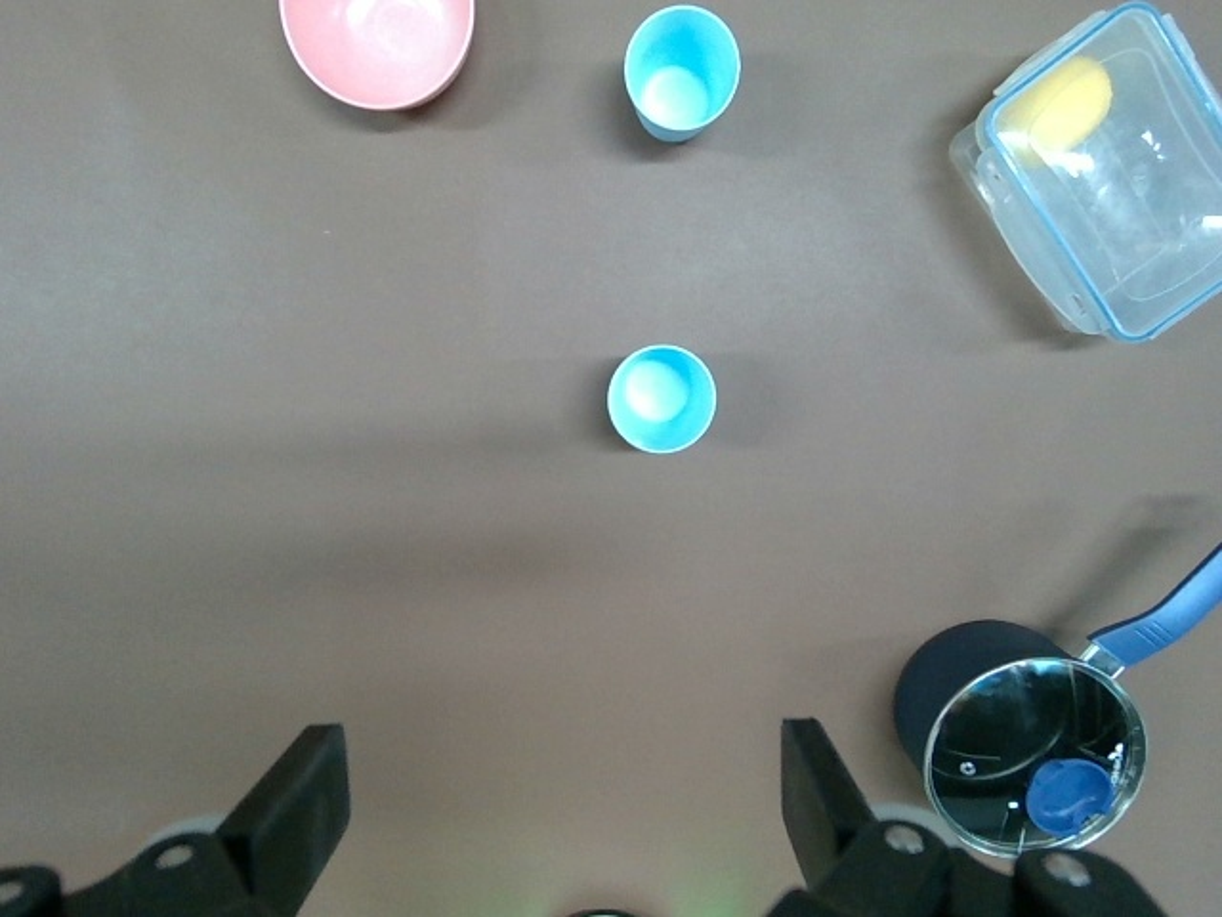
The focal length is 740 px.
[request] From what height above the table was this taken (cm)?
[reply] around 60.6 centimeters
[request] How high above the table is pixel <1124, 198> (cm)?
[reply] around 4.8 centimeters
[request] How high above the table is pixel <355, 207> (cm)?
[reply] around 0.0 centimeters
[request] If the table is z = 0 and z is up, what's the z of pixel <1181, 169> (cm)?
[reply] around 5.1 centimeters
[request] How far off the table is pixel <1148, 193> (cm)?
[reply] around 4.9 centimeters
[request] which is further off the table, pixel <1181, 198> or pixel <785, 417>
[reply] pixel <1181, 198>
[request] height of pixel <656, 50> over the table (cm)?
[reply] around 2.8 centimeters
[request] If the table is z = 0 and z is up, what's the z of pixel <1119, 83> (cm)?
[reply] around 5.3 centimeters
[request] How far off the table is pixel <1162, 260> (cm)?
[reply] around 4.9 centimeters
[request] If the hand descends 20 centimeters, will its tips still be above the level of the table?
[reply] yes
